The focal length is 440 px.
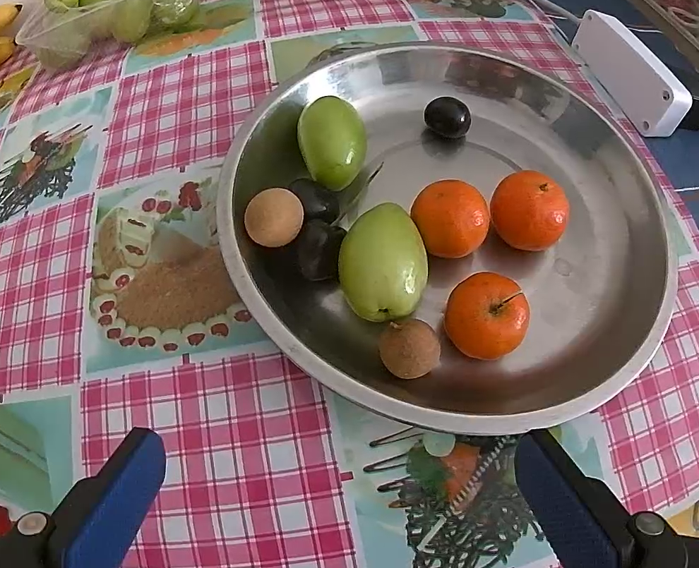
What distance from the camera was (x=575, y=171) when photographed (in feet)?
0.754

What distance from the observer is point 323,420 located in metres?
0.175

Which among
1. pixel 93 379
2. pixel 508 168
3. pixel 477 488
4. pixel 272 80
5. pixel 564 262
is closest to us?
pixel 477 488

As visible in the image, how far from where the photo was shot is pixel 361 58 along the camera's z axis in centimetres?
23.7

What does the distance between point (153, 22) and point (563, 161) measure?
346 millimetres

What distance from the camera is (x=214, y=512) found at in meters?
0.156

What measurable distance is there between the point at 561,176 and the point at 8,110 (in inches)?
18.19

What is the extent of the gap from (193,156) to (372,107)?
0.372ft

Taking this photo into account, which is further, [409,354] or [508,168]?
[508,168]

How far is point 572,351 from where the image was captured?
18.2cm

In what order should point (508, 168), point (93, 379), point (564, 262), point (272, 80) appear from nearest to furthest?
point (93, 379)
point (564, 262)
point (508, 168)
point (272, 80)

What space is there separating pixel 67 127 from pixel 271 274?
0.776 ft

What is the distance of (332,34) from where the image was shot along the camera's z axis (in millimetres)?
298

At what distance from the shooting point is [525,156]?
0.784 feet

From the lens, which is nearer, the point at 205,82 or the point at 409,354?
the point at 409,354

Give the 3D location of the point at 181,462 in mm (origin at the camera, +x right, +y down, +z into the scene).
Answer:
(-73, 77, 167)

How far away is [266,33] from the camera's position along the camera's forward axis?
0.300 metres

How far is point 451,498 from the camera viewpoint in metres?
0.159

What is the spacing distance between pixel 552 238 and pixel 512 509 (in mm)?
123

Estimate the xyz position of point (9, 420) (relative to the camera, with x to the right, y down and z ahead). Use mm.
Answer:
(-184, 71, 172)

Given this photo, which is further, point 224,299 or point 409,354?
point 224,299

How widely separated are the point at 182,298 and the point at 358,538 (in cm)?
13.8

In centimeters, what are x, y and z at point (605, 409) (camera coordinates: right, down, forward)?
(12.1, 5.7, 17.1)
